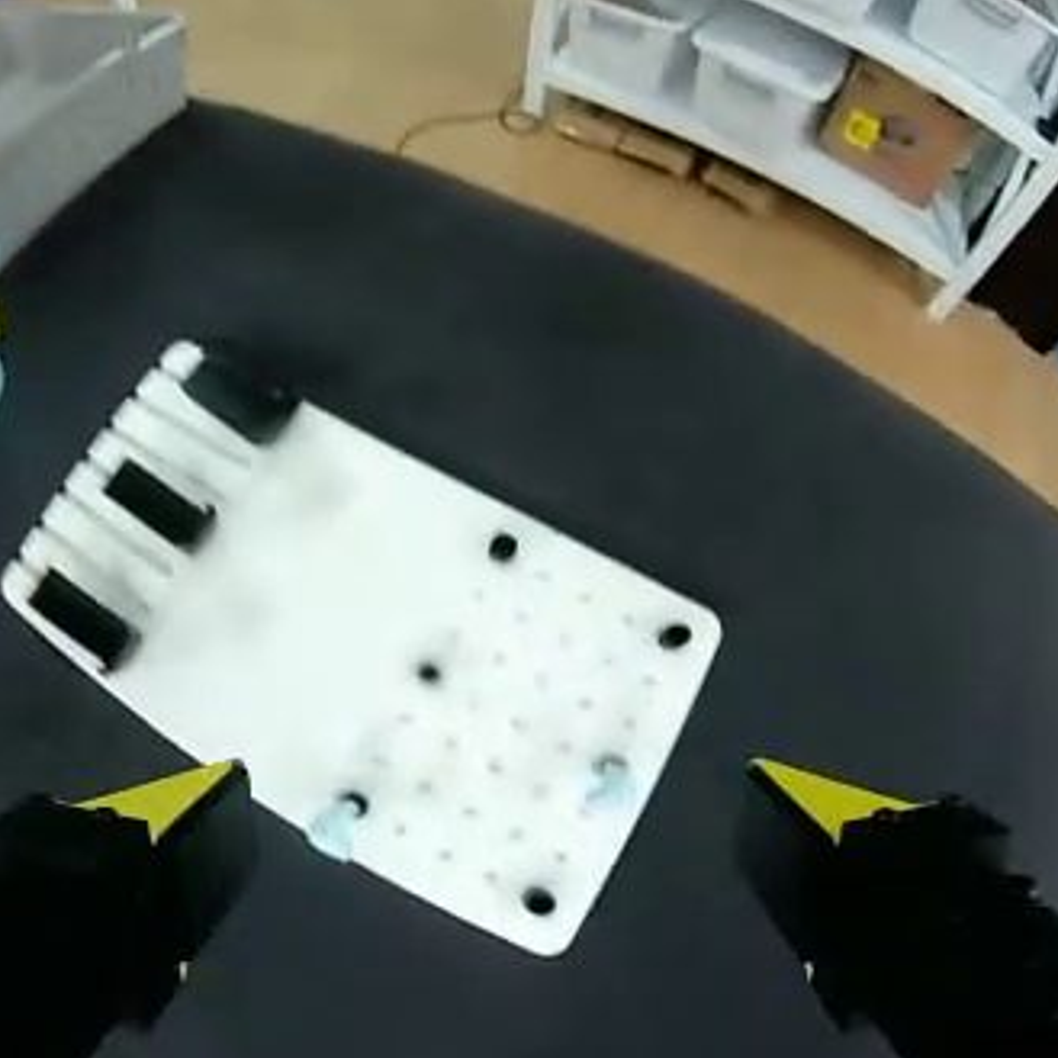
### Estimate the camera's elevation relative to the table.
The lens's height over the table is 10.8 in.

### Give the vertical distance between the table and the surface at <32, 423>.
The surface at <32, 423> is 0.0 in above the table.

